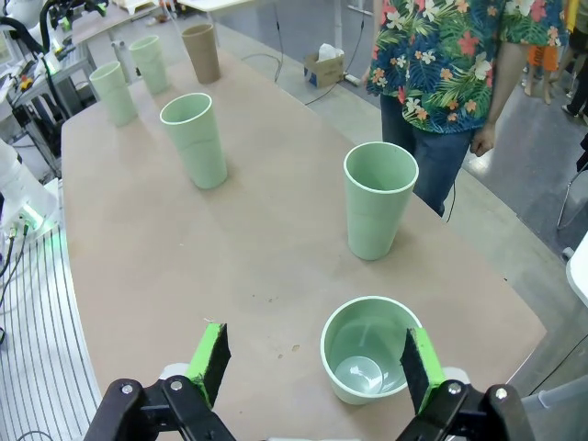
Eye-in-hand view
I'd like to know the distance between pixel column 329, row 105 and the end cup at column 368, row 348.
[A] 147.6 cm
[B] 318.7 cm
[C] 216.9 cm
[D] 468.2 cm
Answer: [C] 216.9 cm
I'd like to know the distance between pixel column 126, row 304 and pixel column 288, row 169.
[A] 147.0 cm
[B] 19.1 cm
[C] 37.7 cm
[D] 74.4 cm
Answer: [C] 37.7 cm
I'd like to know the distance between pixel column 508, row 399 and pixel column 504, row 353.
[A] 15.9 cm
[B] 40.5 cm
[C] 64.7 cm
[D] 25.3 cm
Answer: [B] 40.5 cm
I'd like to know the distance between pixel column 406, row 73 and pixel column 349, row 290.
[A] 56.6 cm
[B] 26.2 cm
Answer: [A] 56.6 cm
Is pixel column 504, row 353 nearer to the camera than pixel column 508, row 399, or the other way round?
[A] pixel column 504, row 353
[B] pixel column 508, row 399
Answer: [B] pixel column 508, row 399
